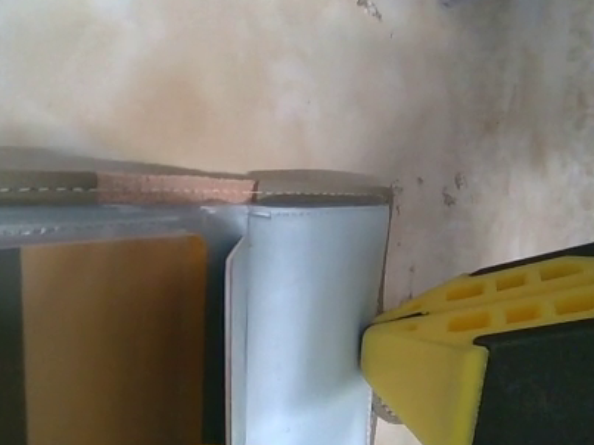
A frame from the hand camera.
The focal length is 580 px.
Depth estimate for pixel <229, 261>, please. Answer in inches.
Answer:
4.7 in
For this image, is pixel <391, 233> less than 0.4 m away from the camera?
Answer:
yes
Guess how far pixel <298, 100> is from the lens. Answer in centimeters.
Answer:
14.2 cm
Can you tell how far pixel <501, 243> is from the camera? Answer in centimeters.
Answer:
25.9 cm
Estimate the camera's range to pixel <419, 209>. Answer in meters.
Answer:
0.196 m
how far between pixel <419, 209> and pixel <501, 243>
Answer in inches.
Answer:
3.1 in
